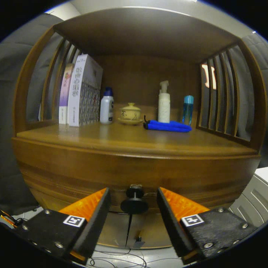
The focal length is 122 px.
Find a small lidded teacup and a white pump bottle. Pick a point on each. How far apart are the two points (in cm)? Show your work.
Small lidded teacup: pixel (130, 113), depth ≈ 38.3 cm
White pump bottle: pixel (164, 102), depth ≈ 40.7 cm
Gap across the image ≈ 13.0 cm
Depth gap = 40.7 − 38.3 = 2.4 cm
Total distance = √(gap across the image² + depth gap²) = √(13.0² + 2.4²) = 13.2 cm
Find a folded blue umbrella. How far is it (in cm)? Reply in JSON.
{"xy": [167, 126], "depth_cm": 34.7}
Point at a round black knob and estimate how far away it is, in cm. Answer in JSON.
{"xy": [134, 203], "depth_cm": 12.8}
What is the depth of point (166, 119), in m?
0.416
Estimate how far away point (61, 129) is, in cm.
26.5
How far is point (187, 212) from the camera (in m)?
0.079
